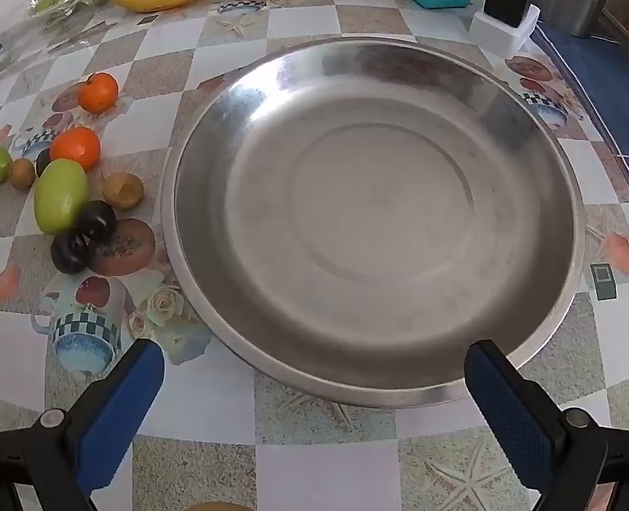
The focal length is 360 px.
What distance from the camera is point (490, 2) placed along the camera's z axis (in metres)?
0.235

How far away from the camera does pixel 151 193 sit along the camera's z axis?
211 mm

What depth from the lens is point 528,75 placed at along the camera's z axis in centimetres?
25.2

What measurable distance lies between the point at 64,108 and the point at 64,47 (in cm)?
15.2

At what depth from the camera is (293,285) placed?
182 mm

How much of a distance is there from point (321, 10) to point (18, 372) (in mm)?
397

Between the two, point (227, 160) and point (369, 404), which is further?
point (227, 160)

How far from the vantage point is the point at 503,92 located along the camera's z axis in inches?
7.76

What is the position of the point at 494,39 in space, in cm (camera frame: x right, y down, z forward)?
(16.8, -19.9, 25.5)

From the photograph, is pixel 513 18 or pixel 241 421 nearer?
pixel 241 421

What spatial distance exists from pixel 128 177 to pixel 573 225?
0.259 metres

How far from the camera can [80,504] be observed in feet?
0.136

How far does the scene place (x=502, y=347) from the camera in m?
0.142

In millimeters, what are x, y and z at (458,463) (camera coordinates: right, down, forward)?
(69, 101, 140)

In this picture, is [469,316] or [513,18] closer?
[469,316]

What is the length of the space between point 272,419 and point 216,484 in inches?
1.75

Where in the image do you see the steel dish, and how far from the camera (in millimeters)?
[535,166], 188 millimeters

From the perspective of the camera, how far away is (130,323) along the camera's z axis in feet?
0.574
